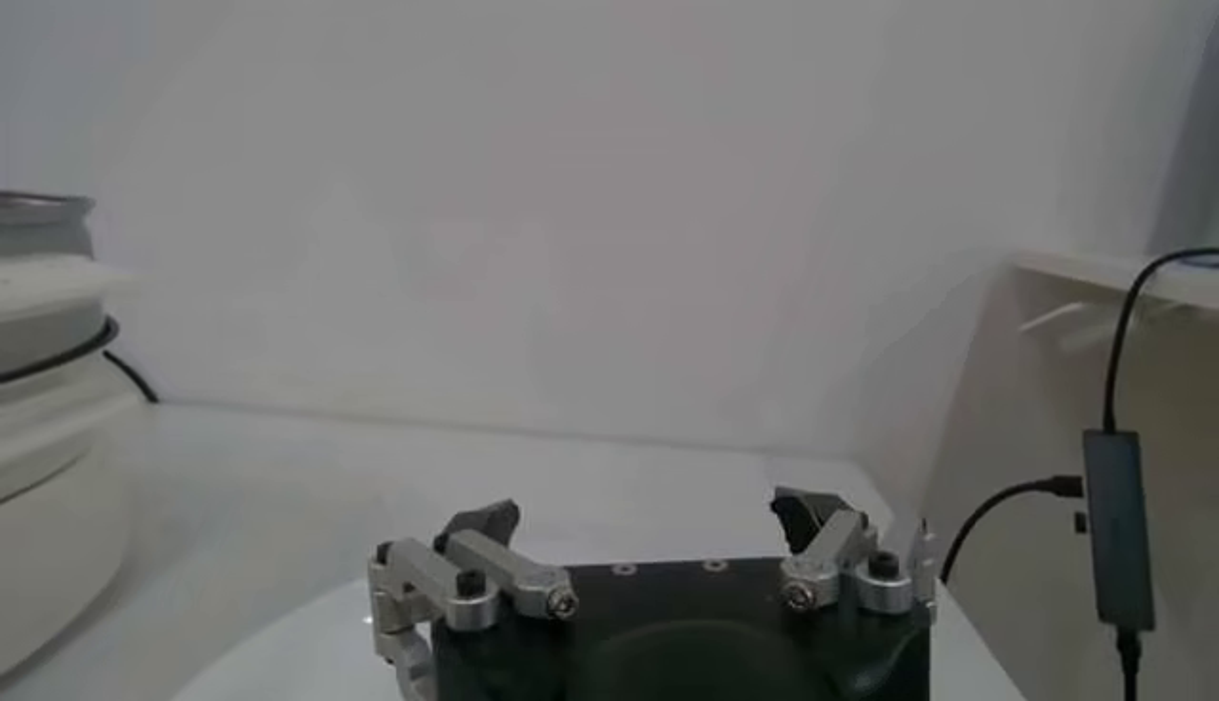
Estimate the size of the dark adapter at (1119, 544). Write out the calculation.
Real size ≈ 12.1 cm
Endpoints: (1110, 433), (1127, 628)
Apparent size = √((1127 - 1110)² + (628 - 433)²) = 196 px
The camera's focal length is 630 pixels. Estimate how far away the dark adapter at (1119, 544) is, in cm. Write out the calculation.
Distance = focal length · real size / apparent size = 630 · 12.1 / 196 = 38.9 cm
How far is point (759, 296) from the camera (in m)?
0.588
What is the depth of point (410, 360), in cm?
62.8
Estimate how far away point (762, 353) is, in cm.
60.5
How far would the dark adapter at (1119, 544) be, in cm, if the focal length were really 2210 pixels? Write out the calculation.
Distance = focal length · real size / apparent size = 2210 · 12.1 / 196 = 136.4 cm
